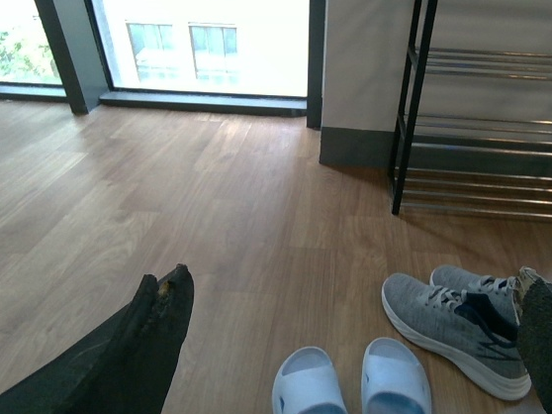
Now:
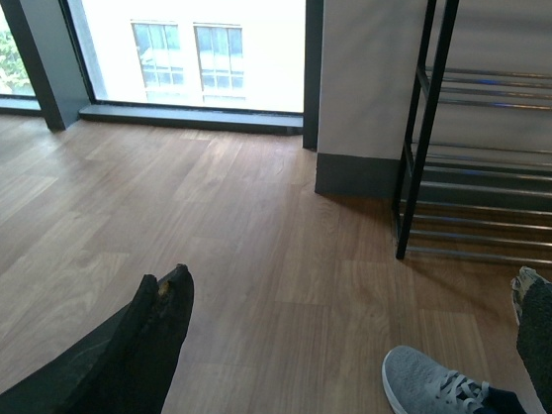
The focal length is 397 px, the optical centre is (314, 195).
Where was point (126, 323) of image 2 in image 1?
on the gripper
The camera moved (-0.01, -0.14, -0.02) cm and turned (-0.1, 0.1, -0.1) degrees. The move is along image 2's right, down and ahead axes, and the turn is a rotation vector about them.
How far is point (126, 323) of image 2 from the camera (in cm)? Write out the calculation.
Match in image 1: it moves with the camera, so can't triangulate
Estimated depth ≈ 7.5 cm
